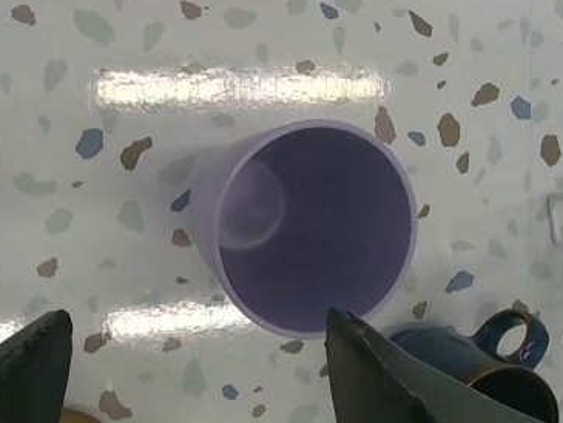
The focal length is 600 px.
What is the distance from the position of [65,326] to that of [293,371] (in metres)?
0.212

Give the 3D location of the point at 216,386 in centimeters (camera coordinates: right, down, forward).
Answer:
(-3.5, 9.4, 31.9)

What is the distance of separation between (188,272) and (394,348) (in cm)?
20.4

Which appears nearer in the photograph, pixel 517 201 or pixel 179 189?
pixel 179 189

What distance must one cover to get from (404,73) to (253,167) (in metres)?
0.100

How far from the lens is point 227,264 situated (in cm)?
30.5

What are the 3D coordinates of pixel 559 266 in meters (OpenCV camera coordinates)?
(0.171, 0.034, 0.384)

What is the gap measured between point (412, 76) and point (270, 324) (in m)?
0.186

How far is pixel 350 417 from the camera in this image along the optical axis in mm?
122

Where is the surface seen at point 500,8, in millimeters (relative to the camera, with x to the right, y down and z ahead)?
(123, -115, 351)

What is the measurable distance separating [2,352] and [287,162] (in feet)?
0.689

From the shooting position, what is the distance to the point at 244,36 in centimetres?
30.4

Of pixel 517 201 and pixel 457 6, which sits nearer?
pixel 457 6

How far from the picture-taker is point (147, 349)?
0.305 metres

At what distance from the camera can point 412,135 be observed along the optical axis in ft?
1.120

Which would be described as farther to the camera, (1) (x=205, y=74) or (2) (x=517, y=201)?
(2) (x=517, y=201)

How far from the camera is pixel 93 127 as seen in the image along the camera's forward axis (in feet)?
0.935

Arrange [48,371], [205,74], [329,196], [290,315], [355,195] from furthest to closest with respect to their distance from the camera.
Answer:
[205,74] > [329,196] > [355,195] > [290,315] > [48,371]

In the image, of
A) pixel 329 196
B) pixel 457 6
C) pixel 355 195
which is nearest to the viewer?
pixel 355 195

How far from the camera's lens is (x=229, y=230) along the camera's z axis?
0.313 meters

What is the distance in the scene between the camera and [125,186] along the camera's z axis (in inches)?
11.53

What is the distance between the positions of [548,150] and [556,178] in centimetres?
1.8

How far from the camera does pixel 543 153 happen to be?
371mm
